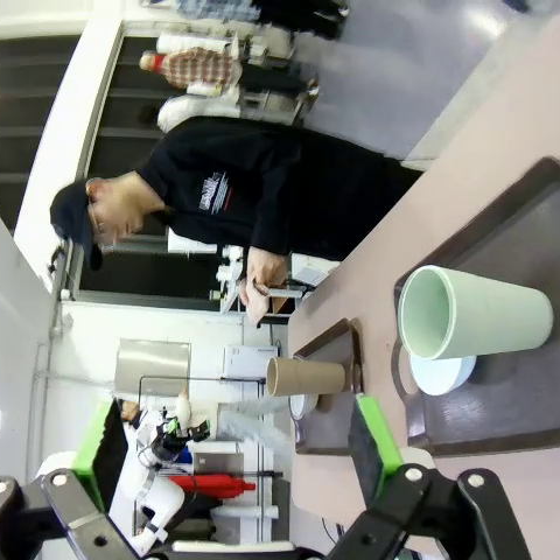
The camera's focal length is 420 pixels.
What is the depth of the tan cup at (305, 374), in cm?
89.2
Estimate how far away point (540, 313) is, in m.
0.346
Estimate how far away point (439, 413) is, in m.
0.543
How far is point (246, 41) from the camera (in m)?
4.249
